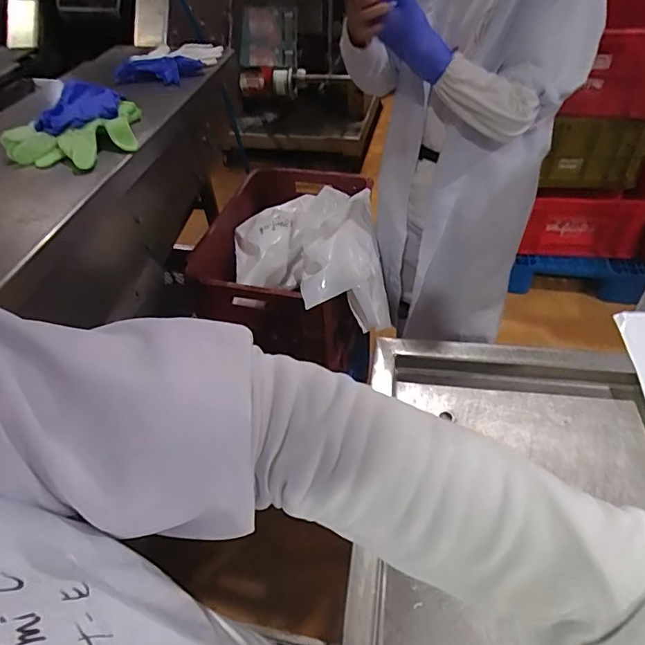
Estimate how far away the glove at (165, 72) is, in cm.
87.0
